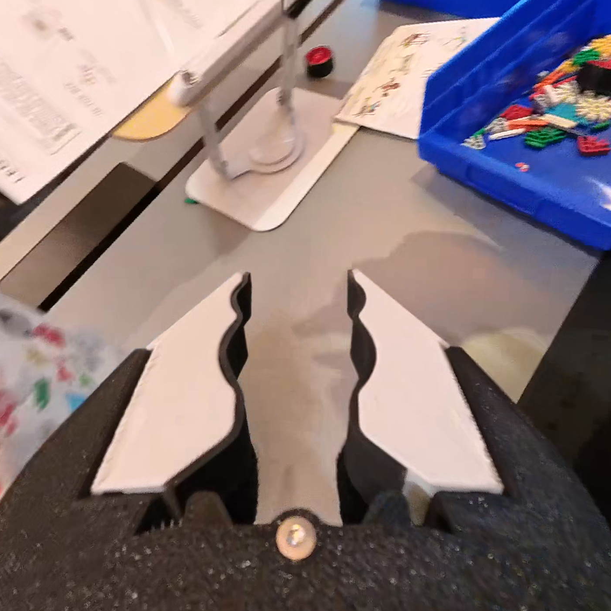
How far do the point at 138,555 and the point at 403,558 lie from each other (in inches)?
1.45

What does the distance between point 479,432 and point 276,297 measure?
330mm

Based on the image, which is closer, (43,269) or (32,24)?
(32,24)

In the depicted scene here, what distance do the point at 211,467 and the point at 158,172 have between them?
54.3 centimetres

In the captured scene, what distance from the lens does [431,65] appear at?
1.527 feet

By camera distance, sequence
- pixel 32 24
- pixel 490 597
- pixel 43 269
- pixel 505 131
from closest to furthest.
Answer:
pixel 490 597 < pixel 32 24 < pixel 505 131 < pixel 43 269

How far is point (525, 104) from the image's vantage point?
422 millimetres

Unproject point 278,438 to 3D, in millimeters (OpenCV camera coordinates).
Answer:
(-25, 126, 329)

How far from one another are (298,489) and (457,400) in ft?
0.897

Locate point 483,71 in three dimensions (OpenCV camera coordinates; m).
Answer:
(0.184, -0.240, 0.370)

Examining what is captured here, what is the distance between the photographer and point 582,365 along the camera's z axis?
0.286 metres

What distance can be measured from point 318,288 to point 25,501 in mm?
337

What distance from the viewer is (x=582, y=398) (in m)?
0.277

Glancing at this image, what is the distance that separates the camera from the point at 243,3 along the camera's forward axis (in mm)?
318

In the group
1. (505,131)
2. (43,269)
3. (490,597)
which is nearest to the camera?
(490,597)

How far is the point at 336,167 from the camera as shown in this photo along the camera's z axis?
45.2cm

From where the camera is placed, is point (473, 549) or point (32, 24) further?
point (32, 24)

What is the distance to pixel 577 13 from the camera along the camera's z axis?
0.402 meters

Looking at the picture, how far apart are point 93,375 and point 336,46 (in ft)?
1.897

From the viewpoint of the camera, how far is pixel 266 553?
0.160 ft

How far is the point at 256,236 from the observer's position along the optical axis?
0.434m

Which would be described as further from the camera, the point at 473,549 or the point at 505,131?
the point at 505,131

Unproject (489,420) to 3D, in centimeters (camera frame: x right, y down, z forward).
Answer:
(3.8, 2.4, 7.3)
